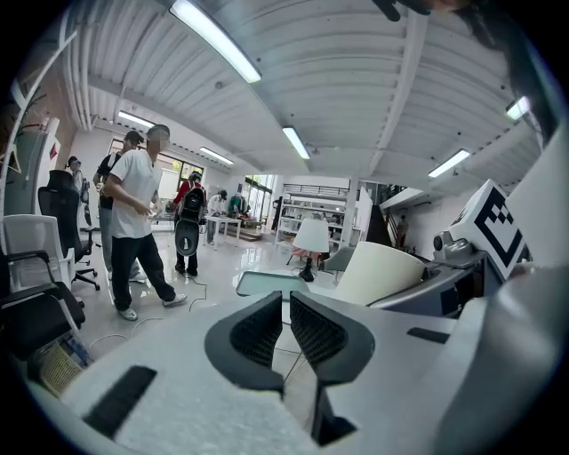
**Question:** How far off is the spot at pixel column 208, row 130 from whoever took this picture?
(A) 2.64 m
(B) 1.22 m
**Answer:** A

**Question:** How distant is the spot at pixel column 351, row 141 from the spot at pixel column 291, row 220?
(A) 2.69 m
(B) 1.23 m
(C) 0.56 m
(D) 0.26 m
**Answer:** A

**Question:** Give an estimate of the distance between the spot at pixel column 242, row 254 and the spot at pixel column 202, row 286.
(A) 0.17 m
(B) 1.57 m
(C) 0.75 m
(D) 0.36 m
**Answer:** B

**Question:** For the spot at pixel column 410, row 239 and the spot at pixel column 202, row 286, which is farther from the camera?
(A) the spot at pixel column 410, row 239
(B) the spot at pixel column 202, row 286
**Answer:** A

**Question:** Which one is less deep in the scene, the spot at pixel column 291, row 220 or the spot at pixel column 219, row 178?
(A) the spot at pixel column 219, row 178
(B) the spot at pixel column 291, row 220
**Answer:** B

**Question:** How far do you reckon the spot at pixel column 208, row 130 is from the spot at pixel column 410, row 239?
(A) 16.88 m
(B) 8.69 m
**Answer:** B

**Question:** What's the depth of the spot at pixel column 242, row 254 in this frame?
(A) 2.06 m
(B) 3.04 m
**Answer:** B

**Question:** What's the depth of the spot at pixel column 351, row 141 in this frame?
(A) 0.99 m
(B) 1.57 m
(C) 2.50 m
**Answer:** C

